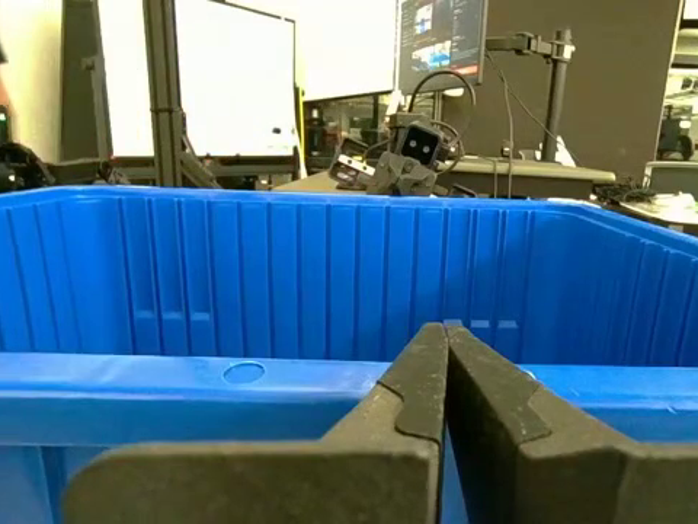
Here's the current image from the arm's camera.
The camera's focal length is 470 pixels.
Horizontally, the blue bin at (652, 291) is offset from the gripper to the right.
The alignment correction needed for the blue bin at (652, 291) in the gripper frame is 5.7 inches right and 2.5 inches down.
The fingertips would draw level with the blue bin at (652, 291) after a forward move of 6.7 inches.
